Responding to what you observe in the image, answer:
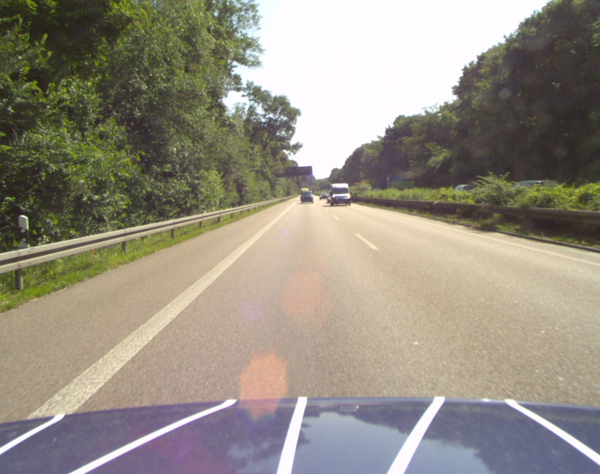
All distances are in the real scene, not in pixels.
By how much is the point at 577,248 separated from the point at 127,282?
10.3m

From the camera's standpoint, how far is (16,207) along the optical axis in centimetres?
879

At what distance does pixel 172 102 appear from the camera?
706 inches

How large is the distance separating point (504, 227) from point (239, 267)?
31.8ft

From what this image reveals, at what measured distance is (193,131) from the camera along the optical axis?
70.6 feet

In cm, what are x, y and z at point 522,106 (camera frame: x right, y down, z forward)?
(2227, -1317, 3924)

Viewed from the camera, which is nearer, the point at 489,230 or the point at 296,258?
the point at 296,258

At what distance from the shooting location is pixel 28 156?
8.48 m

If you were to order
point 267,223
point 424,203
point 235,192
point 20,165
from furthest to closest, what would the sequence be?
point 235,192 > point 424,203 > point 267,223 > point 20,165

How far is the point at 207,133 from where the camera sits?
21921 mm

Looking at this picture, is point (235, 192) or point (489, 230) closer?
point (489, 230)

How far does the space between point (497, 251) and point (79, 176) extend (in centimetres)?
1030

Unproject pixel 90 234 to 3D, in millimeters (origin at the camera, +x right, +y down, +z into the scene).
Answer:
(-6192, -121, 12052)

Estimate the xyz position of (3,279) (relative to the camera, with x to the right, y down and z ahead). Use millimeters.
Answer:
(-4638, 634, 6466)

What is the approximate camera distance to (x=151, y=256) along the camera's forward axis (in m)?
11.3

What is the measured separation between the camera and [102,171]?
10.4 metres

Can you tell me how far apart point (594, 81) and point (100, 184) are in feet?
139

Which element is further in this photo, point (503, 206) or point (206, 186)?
point (206, 186)

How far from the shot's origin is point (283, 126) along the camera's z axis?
2869 inches

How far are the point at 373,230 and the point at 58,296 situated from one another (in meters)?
11.9

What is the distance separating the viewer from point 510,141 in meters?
43.4

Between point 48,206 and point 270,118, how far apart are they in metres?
66.6

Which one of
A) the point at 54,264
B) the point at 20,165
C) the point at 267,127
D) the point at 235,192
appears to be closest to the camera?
the point at 54,264
